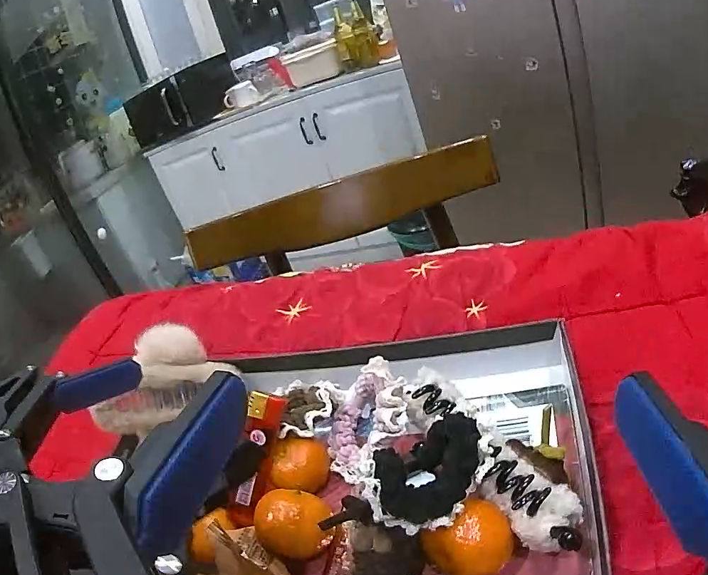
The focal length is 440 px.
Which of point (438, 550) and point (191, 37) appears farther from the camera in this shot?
point (191, 37)

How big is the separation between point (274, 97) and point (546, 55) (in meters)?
1.06

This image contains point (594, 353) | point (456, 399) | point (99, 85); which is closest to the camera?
point (456, 399)

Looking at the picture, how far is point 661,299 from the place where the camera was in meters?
0.25

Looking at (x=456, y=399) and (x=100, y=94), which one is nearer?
(x=456, y=399)

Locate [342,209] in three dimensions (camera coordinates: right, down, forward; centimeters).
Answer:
(-1.8, -11.7, 65.5)

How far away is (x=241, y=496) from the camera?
21.9 centimetres

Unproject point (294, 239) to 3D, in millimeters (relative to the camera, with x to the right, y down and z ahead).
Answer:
(-94, -73, 684)

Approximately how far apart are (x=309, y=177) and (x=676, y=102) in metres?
1.30

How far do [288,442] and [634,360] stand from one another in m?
0.21

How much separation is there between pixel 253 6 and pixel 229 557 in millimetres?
2116

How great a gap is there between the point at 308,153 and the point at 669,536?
1.62 m

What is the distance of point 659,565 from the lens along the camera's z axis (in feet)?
0.43

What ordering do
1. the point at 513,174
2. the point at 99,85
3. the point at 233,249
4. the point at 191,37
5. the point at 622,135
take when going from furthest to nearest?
the point at 191,37
the point at 99,85
the point at 513,174
the point at 622,135
the point at 233,249

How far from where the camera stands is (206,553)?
207 mm

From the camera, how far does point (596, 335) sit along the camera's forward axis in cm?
25.2

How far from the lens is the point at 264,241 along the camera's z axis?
26.73 inches

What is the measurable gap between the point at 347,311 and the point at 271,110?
4.546ft

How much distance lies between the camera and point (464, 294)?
33.2cm

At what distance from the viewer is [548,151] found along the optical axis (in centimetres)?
97.0

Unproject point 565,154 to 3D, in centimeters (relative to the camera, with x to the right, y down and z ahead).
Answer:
(51.7, -32.8, 95.9)

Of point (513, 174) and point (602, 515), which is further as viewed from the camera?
point (513, 174)

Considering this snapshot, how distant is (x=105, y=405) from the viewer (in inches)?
10.22
